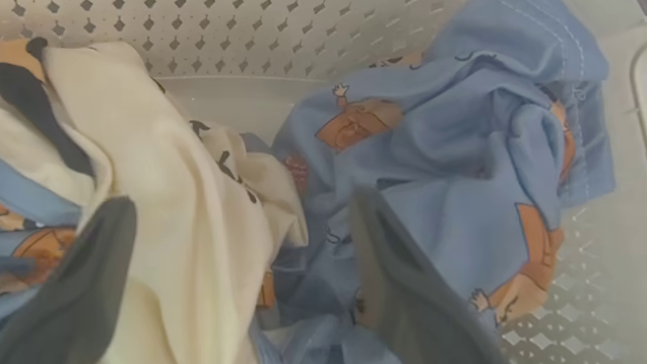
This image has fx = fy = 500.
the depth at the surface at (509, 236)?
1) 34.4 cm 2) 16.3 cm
2) 16.3 cm
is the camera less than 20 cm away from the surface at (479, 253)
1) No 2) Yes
2) Yes
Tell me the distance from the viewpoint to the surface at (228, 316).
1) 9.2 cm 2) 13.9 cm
2) 13.9 cm
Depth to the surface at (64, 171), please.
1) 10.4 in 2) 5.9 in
2) 5.9 in
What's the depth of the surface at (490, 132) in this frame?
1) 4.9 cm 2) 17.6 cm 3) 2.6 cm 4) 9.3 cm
2) 17.6 cm
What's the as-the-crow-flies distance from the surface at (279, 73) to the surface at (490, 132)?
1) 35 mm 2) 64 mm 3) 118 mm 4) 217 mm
3) 118 mm
